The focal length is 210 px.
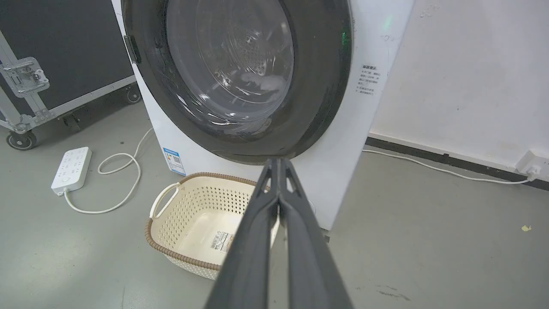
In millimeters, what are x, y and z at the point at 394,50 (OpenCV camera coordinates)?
(180, -150, 304)

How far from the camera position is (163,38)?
1.498 ft

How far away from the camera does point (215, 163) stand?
64.3 cm

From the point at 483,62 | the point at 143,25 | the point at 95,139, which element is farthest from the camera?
the point at 95,139

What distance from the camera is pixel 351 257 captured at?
22.97 inches

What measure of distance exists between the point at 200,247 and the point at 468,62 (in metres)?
1.03

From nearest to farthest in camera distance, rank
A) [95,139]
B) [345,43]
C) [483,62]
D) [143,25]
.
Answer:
[345,43] < [143,25] < [483,62] < [95,139]

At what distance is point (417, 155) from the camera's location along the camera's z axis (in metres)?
0.91

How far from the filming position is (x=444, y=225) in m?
0.67

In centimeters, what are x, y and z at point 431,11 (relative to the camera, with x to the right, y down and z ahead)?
(50.4, -44.7, 63.9)

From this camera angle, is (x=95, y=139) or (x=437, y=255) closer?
(x=437, y=255)

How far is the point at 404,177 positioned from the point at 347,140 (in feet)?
1.89

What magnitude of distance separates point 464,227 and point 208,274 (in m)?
0.79

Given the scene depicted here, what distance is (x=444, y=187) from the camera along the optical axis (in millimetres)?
791

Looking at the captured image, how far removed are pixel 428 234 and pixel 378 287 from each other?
0.849ft

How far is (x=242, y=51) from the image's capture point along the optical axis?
442 mm

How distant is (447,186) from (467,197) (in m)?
0.07

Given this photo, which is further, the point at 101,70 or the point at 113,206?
the point at 101,70

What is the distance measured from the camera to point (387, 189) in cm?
77.9

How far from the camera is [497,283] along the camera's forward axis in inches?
20.55

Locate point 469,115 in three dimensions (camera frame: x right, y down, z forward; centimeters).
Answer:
(73.3, -13.9, 75.6)

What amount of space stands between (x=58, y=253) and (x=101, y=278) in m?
0.17

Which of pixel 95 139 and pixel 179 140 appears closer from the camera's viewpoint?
pixel 179 140
